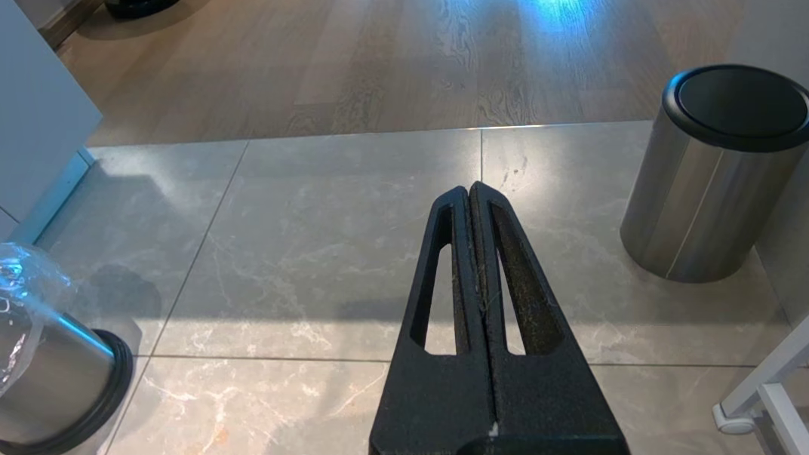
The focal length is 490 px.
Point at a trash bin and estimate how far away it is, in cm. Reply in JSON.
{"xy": [739, 118], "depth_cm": 66.5}
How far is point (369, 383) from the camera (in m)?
0.768
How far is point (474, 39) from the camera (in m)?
1.392
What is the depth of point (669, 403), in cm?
69.8
